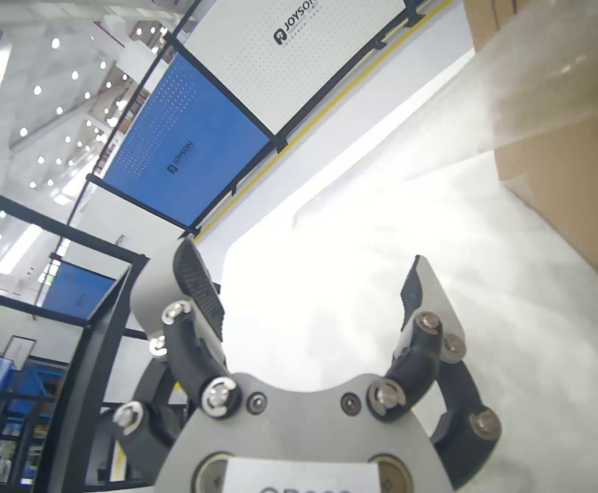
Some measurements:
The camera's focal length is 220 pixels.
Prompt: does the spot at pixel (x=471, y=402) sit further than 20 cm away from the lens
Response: No

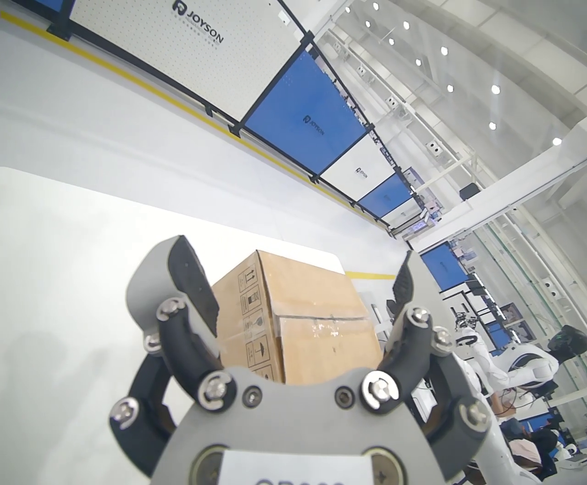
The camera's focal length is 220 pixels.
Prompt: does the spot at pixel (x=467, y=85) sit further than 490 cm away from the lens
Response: Yes

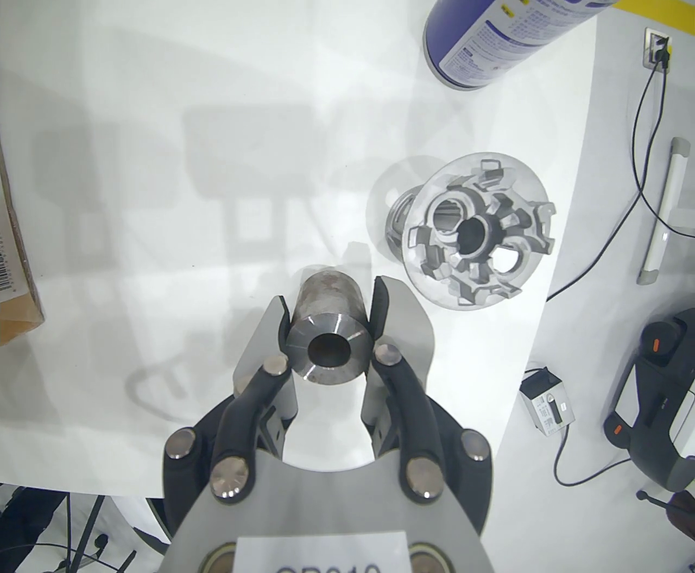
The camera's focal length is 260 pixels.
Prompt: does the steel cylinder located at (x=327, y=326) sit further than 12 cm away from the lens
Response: No

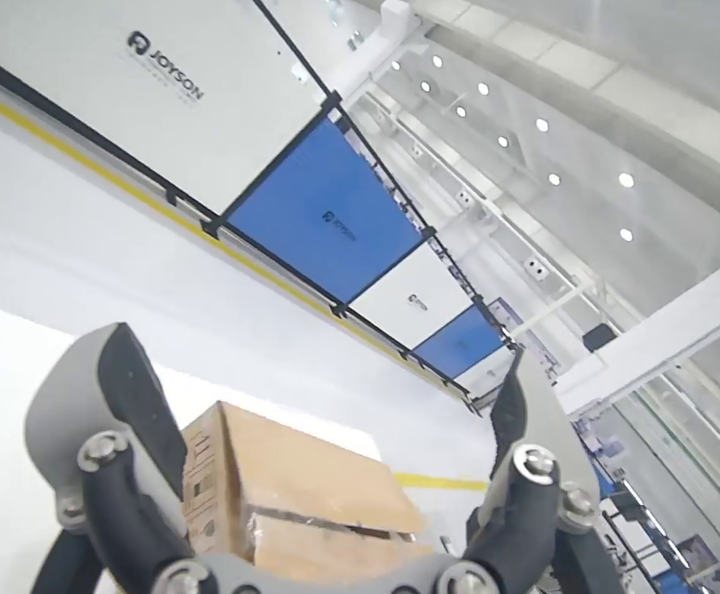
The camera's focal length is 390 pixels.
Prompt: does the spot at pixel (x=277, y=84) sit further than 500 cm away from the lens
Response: No

